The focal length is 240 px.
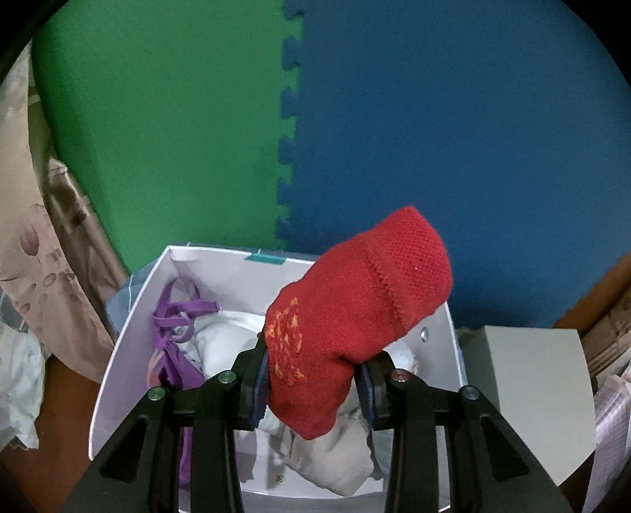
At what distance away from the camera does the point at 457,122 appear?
24.5 cm

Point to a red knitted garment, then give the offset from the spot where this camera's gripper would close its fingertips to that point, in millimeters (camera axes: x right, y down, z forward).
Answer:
(355, 312), offset (14, -20, -53)

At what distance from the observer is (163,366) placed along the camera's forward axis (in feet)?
0.48

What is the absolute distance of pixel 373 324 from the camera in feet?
0.26

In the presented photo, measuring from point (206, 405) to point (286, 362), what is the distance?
36 mm

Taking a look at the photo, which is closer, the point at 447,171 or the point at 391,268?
the point at 391,268

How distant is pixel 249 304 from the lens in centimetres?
28.8

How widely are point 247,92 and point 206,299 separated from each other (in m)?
0.29

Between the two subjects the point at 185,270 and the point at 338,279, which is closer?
the point at 338,279

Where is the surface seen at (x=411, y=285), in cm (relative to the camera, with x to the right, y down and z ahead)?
(3.1, 0.5, 7.2)

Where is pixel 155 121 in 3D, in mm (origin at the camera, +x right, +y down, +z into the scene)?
(-270, -249, 290)

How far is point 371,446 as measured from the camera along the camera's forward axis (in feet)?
0.58

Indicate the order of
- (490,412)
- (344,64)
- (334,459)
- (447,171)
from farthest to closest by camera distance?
(447,171) > (344,64) > (334,459) > (490,412)

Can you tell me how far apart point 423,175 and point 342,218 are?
0.513ft

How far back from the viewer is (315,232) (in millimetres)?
439

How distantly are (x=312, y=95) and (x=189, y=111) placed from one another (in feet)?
0.64

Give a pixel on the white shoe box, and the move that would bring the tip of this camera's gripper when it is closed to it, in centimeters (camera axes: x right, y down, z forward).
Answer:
(118,355), offset (-16.1, 3.7, 1.2)

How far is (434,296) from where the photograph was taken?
7.5 centimetres

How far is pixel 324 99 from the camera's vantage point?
26.2cm
